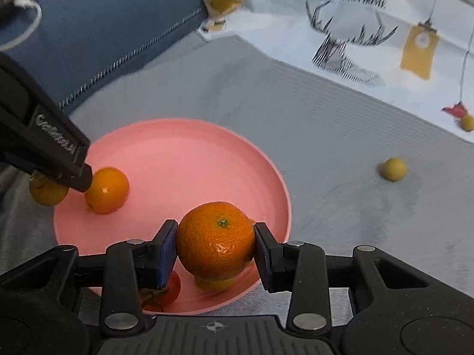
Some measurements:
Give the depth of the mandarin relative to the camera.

12.3 cm

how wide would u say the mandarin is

3.4 cm

